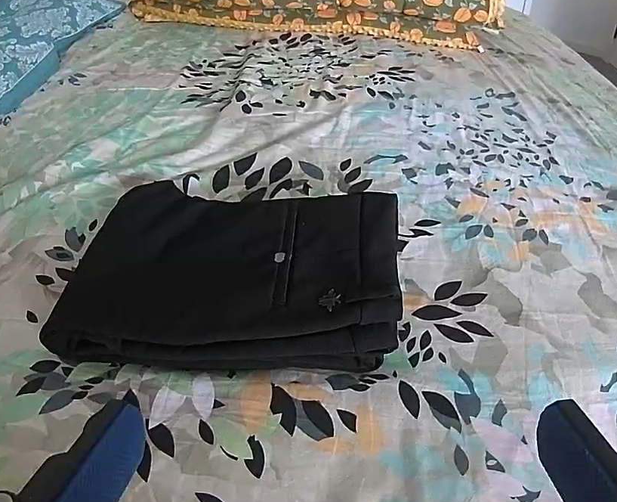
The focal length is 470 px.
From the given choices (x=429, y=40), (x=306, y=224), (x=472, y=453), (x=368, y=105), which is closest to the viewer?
(x=472, y=453)

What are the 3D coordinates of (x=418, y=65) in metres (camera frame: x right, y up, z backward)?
(0.231, 0.400, -0.922)

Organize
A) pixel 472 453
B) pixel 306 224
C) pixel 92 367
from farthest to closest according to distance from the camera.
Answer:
pixel 306 224 > pixel 92 367 > pixel 472 453

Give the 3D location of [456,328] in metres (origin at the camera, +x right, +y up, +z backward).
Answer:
(0.141, -0.073, -0.423)

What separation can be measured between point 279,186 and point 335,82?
34.7 centimetres

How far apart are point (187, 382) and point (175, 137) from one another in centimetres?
45.1

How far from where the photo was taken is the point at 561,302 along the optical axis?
1.454 ft

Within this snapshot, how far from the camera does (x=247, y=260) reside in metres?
0.438

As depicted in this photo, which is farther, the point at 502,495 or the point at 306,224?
the point at 306,224

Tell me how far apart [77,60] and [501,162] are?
1.014 m

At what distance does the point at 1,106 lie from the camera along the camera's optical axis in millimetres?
820

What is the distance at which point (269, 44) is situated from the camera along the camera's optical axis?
103.2 centimetres

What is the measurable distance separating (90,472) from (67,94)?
97.4 centimetres

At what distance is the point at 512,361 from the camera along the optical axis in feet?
1.269

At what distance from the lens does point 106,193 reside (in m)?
0.601

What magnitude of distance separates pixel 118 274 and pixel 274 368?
0.596 feet

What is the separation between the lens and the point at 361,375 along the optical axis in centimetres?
38.6

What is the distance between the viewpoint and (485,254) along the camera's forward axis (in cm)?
50.0

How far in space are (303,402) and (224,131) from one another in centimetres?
47.5

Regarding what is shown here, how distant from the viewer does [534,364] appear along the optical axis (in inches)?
15.08

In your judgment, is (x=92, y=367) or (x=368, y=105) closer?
(x=92, y=367)

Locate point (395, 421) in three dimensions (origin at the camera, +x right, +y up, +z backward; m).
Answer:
(0.068, -0.136, -0.349)

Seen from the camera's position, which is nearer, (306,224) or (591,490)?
(591,490)
